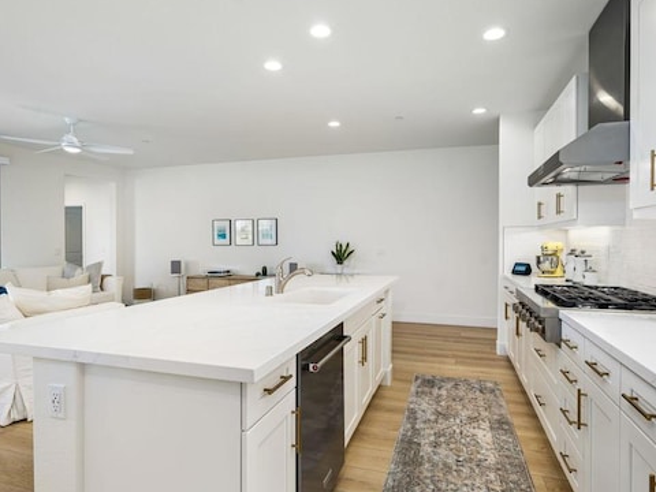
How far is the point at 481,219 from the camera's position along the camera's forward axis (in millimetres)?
5564

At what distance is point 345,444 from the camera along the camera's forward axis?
2.14 metres

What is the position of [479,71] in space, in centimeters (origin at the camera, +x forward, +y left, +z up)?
(303, -122, 140)

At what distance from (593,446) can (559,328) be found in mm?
564

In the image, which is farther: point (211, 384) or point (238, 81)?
point (238, 81)

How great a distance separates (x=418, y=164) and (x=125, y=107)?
13.0 feet

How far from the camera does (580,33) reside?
2.42 metres

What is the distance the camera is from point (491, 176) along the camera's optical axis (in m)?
5.51

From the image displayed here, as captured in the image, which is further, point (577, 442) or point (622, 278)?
point (622, 278)

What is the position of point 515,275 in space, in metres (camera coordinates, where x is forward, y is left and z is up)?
(3.93, -1.95, -0.30)

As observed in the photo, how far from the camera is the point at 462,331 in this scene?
5.29 m

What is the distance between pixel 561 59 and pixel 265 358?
3.05 meters

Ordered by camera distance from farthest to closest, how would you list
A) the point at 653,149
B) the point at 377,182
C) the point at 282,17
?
the point at 377,182
the point at 282,17
the point at 653,149

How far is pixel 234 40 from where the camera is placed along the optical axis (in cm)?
257

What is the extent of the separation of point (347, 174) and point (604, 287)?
4215 mm

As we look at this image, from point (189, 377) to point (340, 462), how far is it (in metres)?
1.16

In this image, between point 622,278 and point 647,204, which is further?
point 622,278

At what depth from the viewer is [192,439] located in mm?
1216

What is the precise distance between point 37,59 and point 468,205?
5.09 metres

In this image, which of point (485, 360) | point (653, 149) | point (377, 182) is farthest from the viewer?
point (377, 182)

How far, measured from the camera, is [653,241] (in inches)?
88.8

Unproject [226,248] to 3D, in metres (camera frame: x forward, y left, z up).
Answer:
(7.05, 1.84, -0.03)

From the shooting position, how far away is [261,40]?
2567mm
